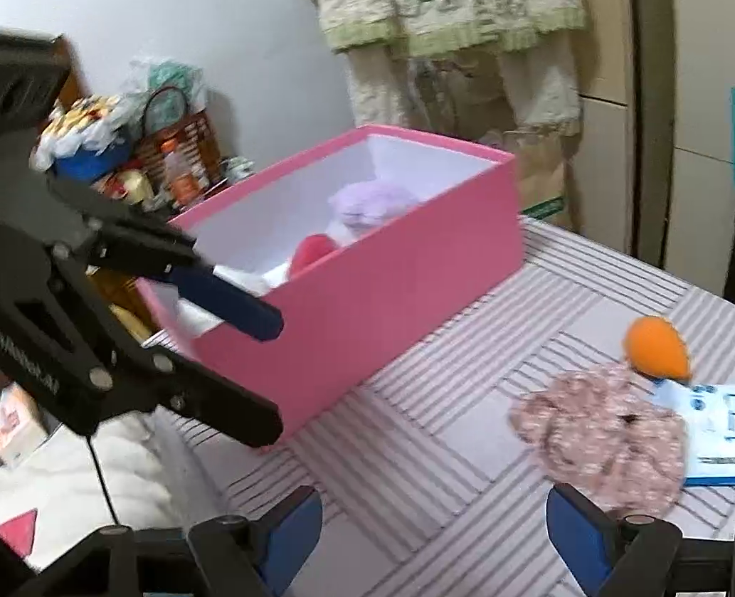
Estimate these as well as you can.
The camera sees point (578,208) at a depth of 138.2 centimeters.
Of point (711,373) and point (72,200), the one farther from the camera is point (711,373).
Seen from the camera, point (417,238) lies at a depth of 36.5 centimeters.
